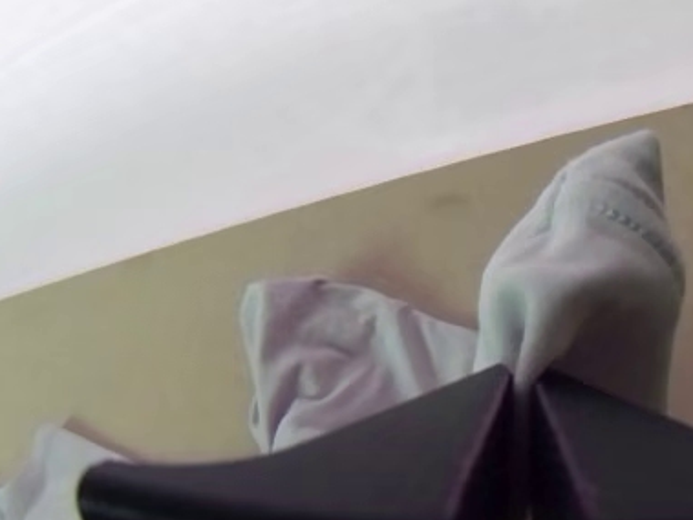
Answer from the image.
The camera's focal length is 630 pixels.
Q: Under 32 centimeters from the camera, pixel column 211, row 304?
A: No
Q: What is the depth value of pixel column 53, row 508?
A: 44.8 centimeters
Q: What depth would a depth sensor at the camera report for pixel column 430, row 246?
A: 45.3 centimeters
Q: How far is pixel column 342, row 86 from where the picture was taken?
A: 48.9 centimeters
